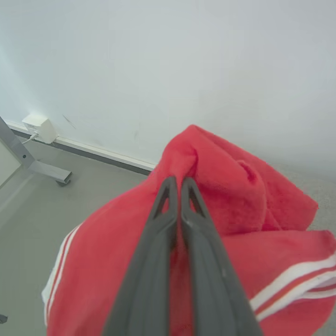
Prompt: width of the white box at pixel column 39, row 128?
Response: roughly 12.0 centimetres

Prompt: Which one is more in the foreground, the white box at pixel column 39, row 128 or the metal leg at pixel column 5, row 130?
Response: the metal leg

